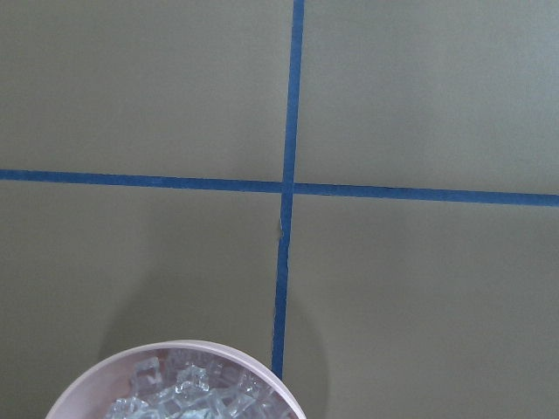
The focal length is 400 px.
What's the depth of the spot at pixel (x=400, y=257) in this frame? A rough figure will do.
35 cm
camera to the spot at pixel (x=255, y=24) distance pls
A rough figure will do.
38 cm
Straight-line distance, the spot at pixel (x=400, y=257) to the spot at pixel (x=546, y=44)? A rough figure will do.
23 cm
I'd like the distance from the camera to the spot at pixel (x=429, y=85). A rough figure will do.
36 cm
